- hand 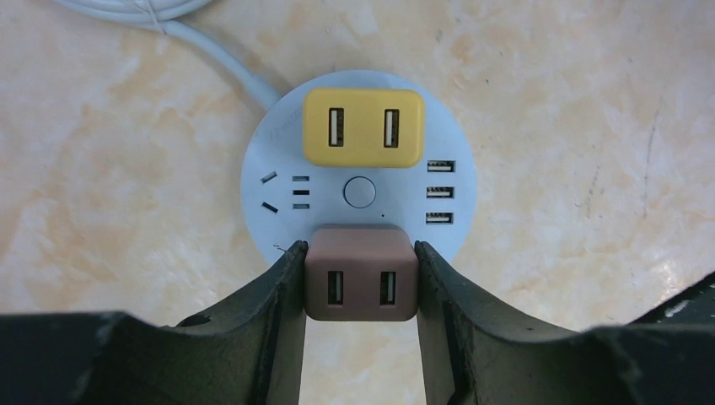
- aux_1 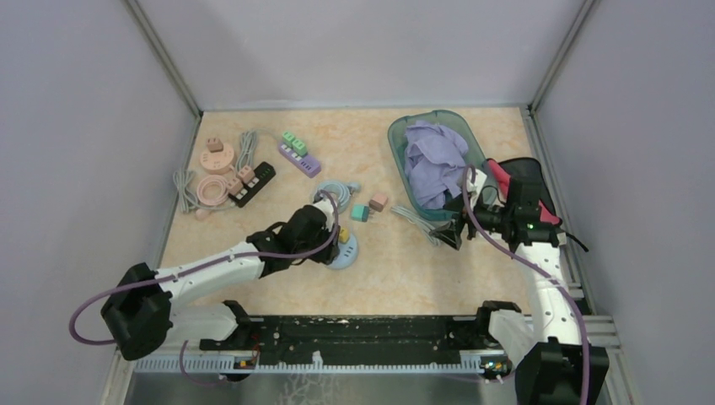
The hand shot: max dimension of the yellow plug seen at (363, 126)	3.9 cm.
